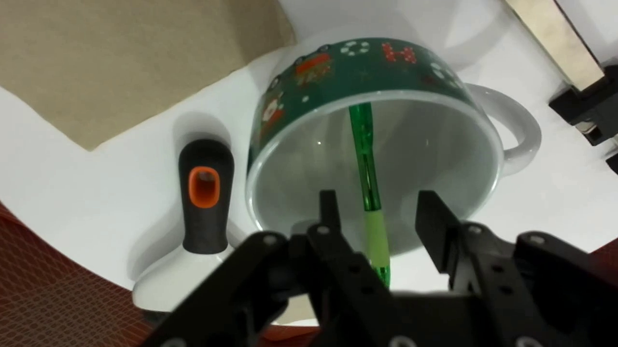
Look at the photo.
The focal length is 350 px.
please estimate depth for pixel x=572, y=122 Answer: approx. 238 mm
Is pixel x=54, y=283 nearer to the camera than pixel x=602, y=147, or the other way round? Answer: pixel x=602, y=147
depth of pixel x=102, y=285 Answer: approx. 828 mm
